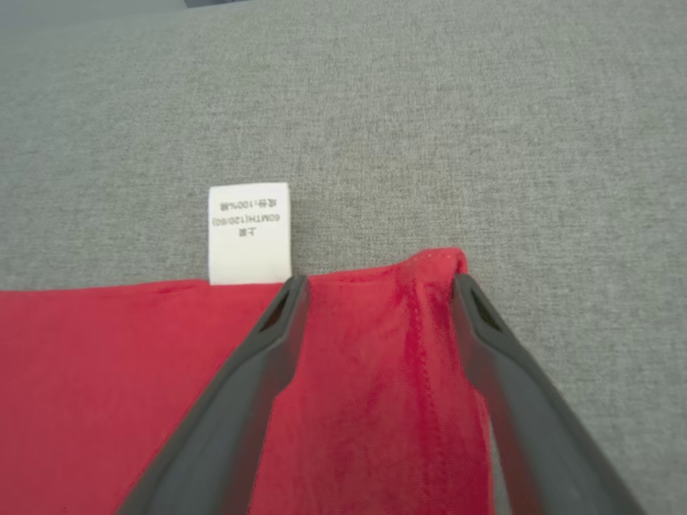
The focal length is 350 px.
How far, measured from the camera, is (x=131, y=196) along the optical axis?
14.2cm

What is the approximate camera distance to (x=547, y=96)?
0.135 metres

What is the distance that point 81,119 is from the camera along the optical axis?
163mm

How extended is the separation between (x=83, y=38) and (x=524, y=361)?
0.255 metres

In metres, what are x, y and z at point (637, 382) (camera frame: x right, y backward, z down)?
(0.088, -0.098, 0.038)

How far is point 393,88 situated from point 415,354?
0.353 feet

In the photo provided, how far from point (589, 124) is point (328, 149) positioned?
0.102 metres

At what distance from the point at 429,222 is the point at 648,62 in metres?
0.122

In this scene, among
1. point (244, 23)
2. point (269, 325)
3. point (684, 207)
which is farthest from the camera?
point (244, 23)

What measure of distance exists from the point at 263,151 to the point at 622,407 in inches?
5.87

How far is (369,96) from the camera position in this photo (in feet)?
0.477

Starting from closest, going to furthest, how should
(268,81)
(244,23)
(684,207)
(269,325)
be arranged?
(269,325) → (684,207) → (268,81) → (244,23)

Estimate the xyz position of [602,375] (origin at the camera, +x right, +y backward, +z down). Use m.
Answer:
(0.078, -0.100, 0.036)

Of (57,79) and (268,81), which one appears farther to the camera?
(57,79)

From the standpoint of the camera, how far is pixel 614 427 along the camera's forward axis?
0.096m

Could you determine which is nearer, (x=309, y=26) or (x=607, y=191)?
(x=607, y=191)

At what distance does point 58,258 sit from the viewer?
13.6 cm

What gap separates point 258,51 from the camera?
0.166m

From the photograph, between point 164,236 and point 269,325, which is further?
point 164,236

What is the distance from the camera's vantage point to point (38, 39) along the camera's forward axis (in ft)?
0.649

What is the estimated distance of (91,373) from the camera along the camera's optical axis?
116mm

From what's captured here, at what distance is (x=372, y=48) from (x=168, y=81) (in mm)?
95

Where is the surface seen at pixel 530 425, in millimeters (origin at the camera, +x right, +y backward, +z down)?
(33, -60, 30)
